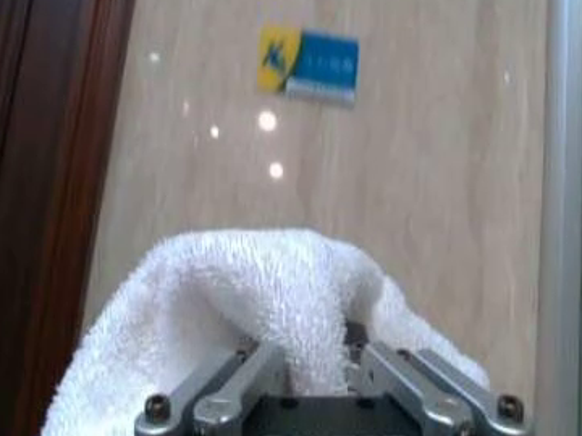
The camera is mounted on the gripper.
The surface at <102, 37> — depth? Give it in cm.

61.9 centimetres

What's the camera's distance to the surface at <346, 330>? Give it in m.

0.189 metres

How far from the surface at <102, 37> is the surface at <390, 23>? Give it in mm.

348 millimetres

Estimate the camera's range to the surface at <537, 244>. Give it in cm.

59.9 centimetres

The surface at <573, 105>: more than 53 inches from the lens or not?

no

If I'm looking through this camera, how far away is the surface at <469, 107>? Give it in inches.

24.4 inches

